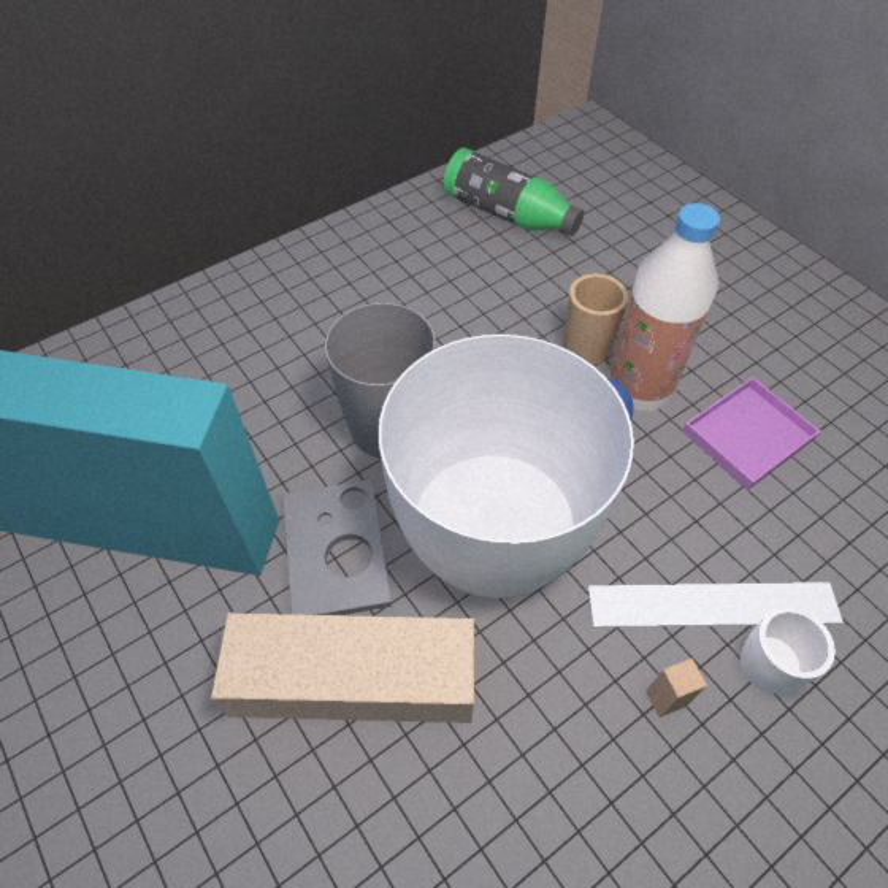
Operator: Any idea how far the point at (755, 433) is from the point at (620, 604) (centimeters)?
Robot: 22.5
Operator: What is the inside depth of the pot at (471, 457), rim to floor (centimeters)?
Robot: 13.7
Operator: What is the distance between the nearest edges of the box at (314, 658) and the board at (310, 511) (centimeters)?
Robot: 1.2
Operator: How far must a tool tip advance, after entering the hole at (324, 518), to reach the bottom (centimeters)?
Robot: 0.5
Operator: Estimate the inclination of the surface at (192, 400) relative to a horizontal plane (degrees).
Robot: 0
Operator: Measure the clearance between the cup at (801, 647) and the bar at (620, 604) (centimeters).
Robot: 0.9
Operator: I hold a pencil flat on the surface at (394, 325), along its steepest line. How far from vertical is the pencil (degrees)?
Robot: 2
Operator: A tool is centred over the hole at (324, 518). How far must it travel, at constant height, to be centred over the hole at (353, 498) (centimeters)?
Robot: 3.0
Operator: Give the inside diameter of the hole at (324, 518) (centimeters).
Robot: 1.3
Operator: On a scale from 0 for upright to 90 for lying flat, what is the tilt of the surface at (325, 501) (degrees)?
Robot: 90
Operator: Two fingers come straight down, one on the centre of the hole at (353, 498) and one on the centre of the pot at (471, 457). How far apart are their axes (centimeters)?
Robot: 12.3
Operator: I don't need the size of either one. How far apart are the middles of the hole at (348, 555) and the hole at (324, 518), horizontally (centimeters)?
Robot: 4.0
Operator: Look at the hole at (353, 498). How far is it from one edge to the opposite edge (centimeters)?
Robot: 2.3
